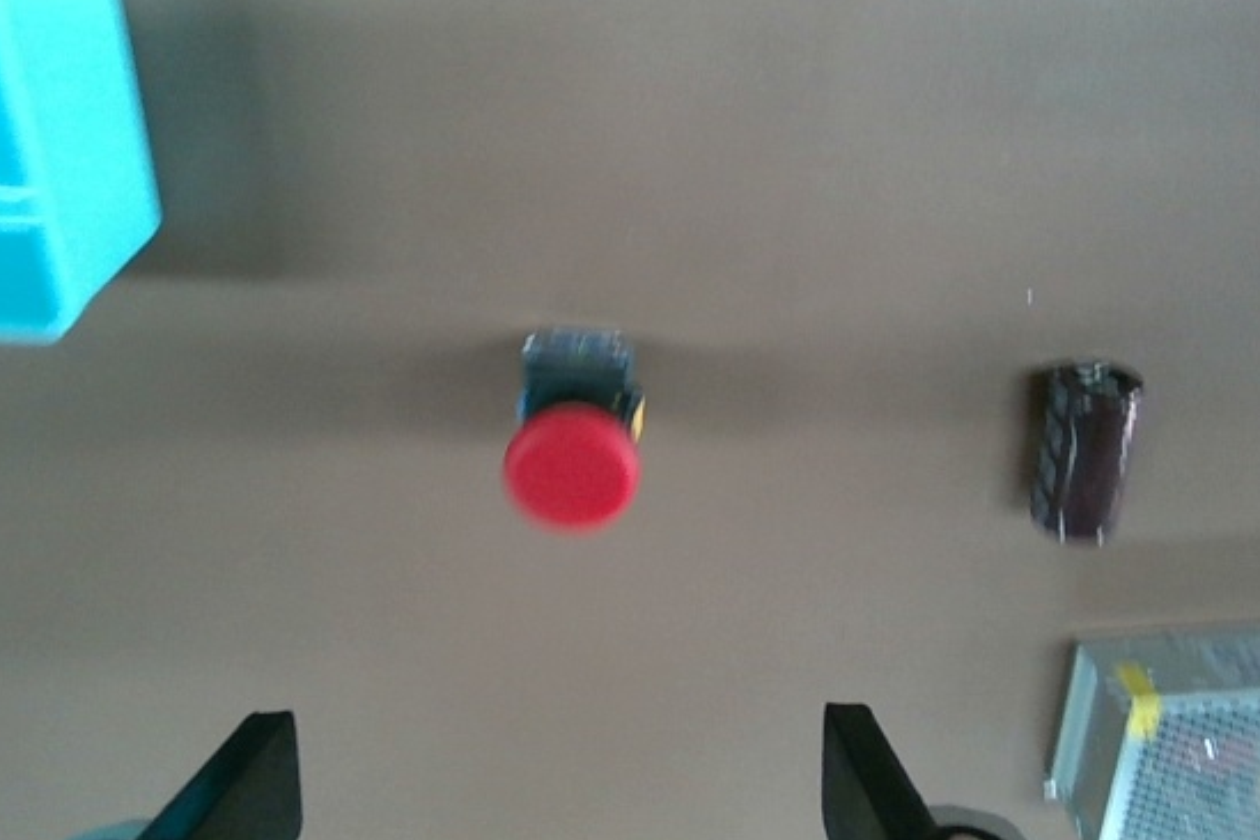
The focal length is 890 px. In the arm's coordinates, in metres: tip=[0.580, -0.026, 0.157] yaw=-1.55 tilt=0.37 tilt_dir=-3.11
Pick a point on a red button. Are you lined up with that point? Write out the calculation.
Red button: at (572, 464)
Spot straight below the gripper: (582, 455)
Offset right in the picture ~ -0.003 m
Offset up in the picture ~ -0.003 m
Picture right, in the arm's axes = (cos(yaw), sin(yaw)) = (cos(-1.55), sin(-1.55)) = (0.021, -1.000)
Picture up, in the arm's axes = (-sin(yaw), cos(yaw)) = (1.000, 0.021)
Move = offset right * picture right + offset up * picture up = -0.003 * (0.021, -1.000) + (-0.003) * (1.000, 0.021) = (-0.003, 0.003) m
New position = tip + move = (0.580, -0.026) + (-0.003, 0.003) = (0.577, -0.023) m
Length of the move = sqrt((-0.003)**2 + 0.003**2) = 0.004 m
Lined up (within 0.02 m)? 0.004 < 0.02, so yes
